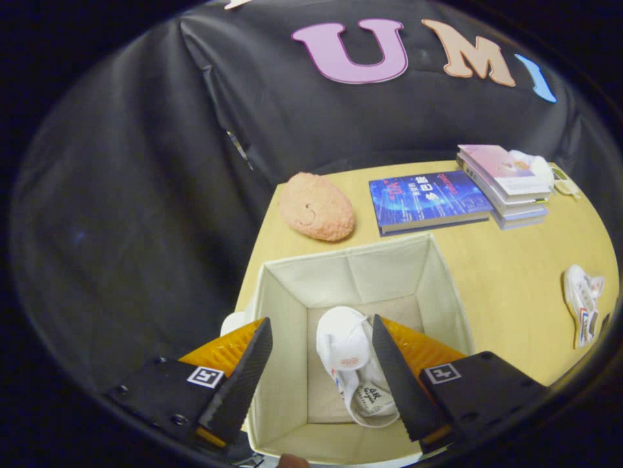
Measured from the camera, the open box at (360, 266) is 22 cm away.
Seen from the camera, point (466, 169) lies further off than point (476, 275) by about 14 cm.
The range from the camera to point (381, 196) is 44 cm.
